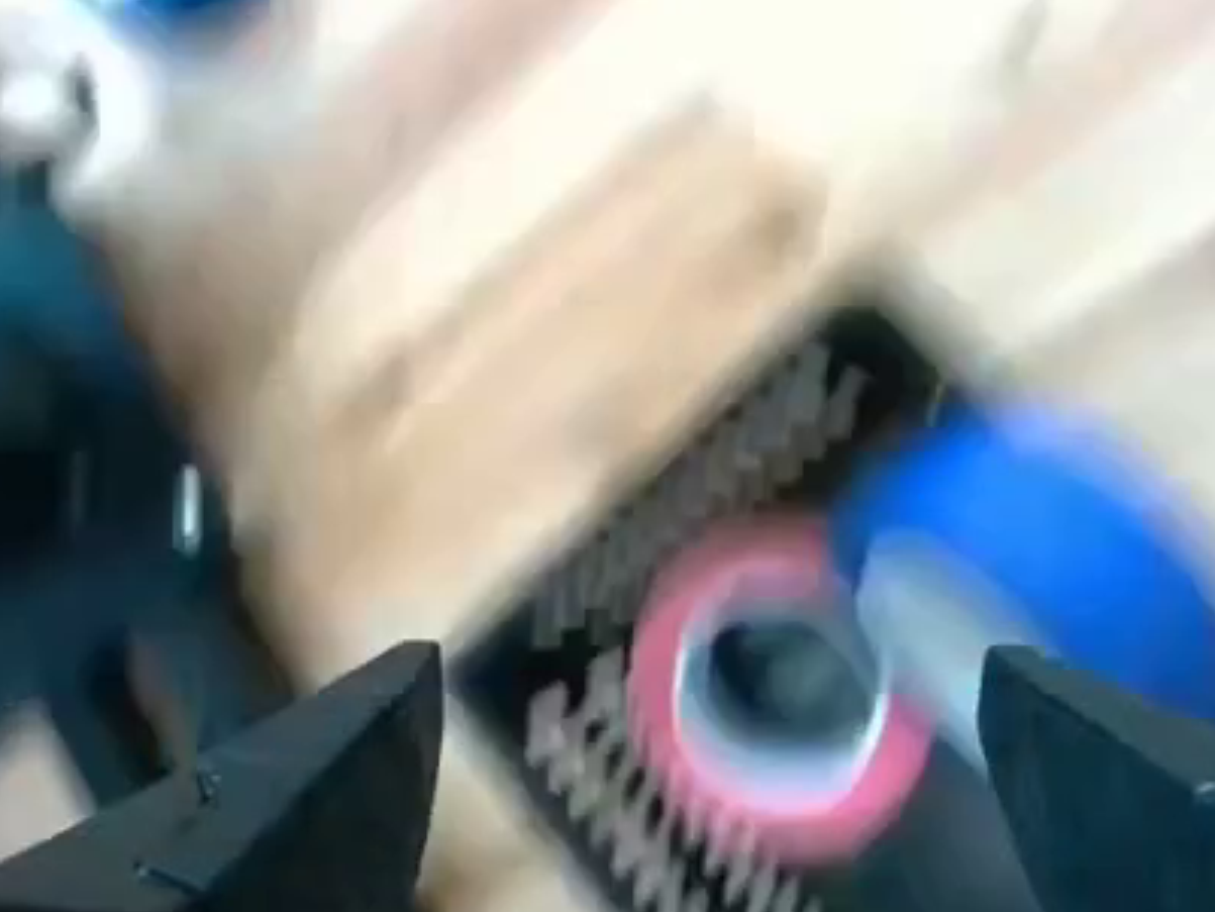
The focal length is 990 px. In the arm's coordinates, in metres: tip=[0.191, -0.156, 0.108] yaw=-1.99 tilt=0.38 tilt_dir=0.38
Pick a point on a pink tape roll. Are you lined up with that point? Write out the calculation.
Pink tape roll: pixel (768, 695)
Where the gripper would land: (795, 577)
Offset right in the image ~ -0.005 m
Offset up in the image ~ -0.025 m
Image right, in the arm's axes = (cos(yaw), sin(yaw)) = (cos(-1.99), sin(-1.99)) = (-0.407, -0.913)
Image up, in the arm's axes = (-sin(yaw), cos(yaw)) = (0.913, -0.407)
Move = offset right * image right + offset up * image up = -0.005 * (-0.407, -0.913) + (-0.025) * (0.913, -0.407) = (-0.021, 0.015) m
Target = tip + move = (0.191, -0.156) + (-0.021, 0.015) = (0.170, -0.141) m
Distance to move = sqrt((-0.021)**2 + 0.015**2) = 0.026 m
Lined up (within 0.02 m)? 0.026 >= 0.02, so no
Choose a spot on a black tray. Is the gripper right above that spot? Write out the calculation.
Black tray: pixel (686, 528)
Where the gripper would land: (795, 577)
Offset right in the image ~ -0.022 m
Offset up in the image ~ 0.009 m
Image right, in the arm's axes = (cos(yaw), sin(yaw)) = (cos(-1.99), sin(-1.99)) = (-0.407, -0.913)
Image up, in the arm's axes = (-sin(yaw), cos(yaw)) = (0.913, -0.407)
Move = offset right * image right + offset up * image up = -0.022 * (-0.407, -0.913) + 0.009 * (0.913, -0.407) = (0.017, 0.016) m
Target = tip + move = (0.191, -0.156) + (0.017, 0.016) = (0.208, -0.140) m
Distance to move = sqrt(0.017**2 + 0.016**2) = 0.023 m
Lined up (within 0.02 m)? 0.023 >= 0.02, so no
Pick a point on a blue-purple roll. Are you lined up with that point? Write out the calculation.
Blue-purple roll: pixel (1049, 559)
Where the gripper would land: (795, 577)
Offset right in the image ~ 0.041 m
Offset up in the image ~ 0.011 m
Image right, in the arm's axes = (cos(yaw), sin(yaw)) = (cos(-1.99), sin(-1.99)) = (-0.407, -0.913)
Image up, in the arm's axes = (-sin(yaw), cos(yaw)) = (0.913, -0.407)
Move = offset right * image right + offset up * image up = 0.041 * (-0.407, -0.913) + 0.011 * (0.913, -0.407) = (-0.007, -0.042) m
Target = tip + move = (0.191, -0.156) + (-0.007, -0.042) = (0.184, -0.198) m
Distance to move = sqrt((-0.007)**2 + (-0.042)**2) = 0.043 m
Lined up (within 0.02 m)? 0.043 >= 0.02, so no
